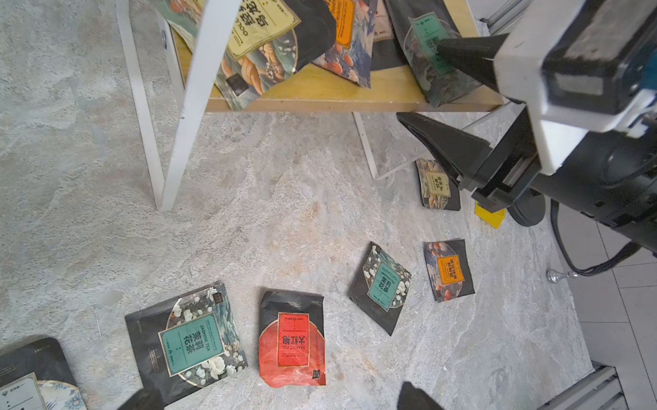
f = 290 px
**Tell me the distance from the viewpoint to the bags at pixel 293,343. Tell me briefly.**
28.3 centimeters or so.

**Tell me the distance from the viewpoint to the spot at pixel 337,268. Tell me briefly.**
34.7 centimeters or so.

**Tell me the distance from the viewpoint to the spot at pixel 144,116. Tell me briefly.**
27.0 centimeters or so.

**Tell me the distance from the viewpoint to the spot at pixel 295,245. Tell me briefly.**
32.3 centimeters or so.

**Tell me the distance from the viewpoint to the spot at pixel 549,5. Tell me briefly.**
17.5 centimeters or so.

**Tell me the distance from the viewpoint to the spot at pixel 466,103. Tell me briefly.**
26.4 centimeters or so.

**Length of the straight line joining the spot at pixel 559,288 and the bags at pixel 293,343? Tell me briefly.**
Roughly 56.9 centimeters.

